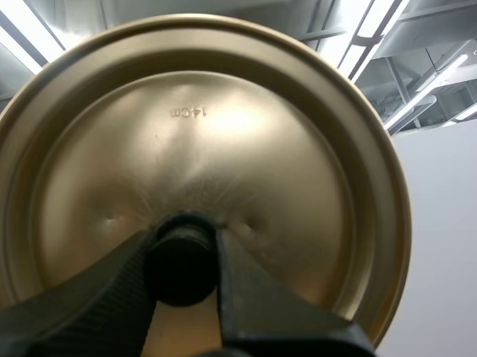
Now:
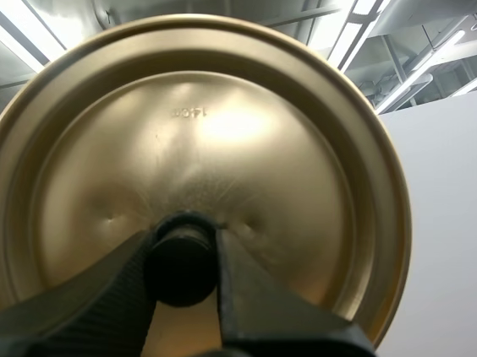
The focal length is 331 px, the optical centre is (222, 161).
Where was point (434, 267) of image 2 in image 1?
[433, 293]
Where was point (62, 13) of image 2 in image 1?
[74, 31]
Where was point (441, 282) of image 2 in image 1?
[440, 307]
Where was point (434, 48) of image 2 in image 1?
[437, 70]
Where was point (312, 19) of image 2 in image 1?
[317, 41]
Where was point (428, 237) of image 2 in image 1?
[427, 262]
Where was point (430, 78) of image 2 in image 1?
[434, 99]
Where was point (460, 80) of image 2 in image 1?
[464, 102]
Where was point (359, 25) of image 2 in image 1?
[364, 48]
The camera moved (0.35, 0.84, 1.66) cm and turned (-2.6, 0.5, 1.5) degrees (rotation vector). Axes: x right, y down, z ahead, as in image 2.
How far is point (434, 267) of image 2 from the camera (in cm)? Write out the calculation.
In image 1: (433, 293)
Lens distortion: small
Corrected for the turn = (433, 293) rotated by (2.6, -0.5, -1.5) degrees = (429, 270)
Shift in x = 429 - 434 = -5 px, too small to triangulate
Estimated depth ~ 40.3 cm
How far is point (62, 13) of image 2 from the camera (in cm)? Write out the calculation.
In image 1: (74, 31)
Lens distortion: small
Corrected for the turn = (74, 31) rotated by (2.6, -0.5, -1.5) degrees = (64, 17)
Shift in y = 17 - 13 = 4 px, too small to triangulate
Estimated depth ~ 186.0 cm
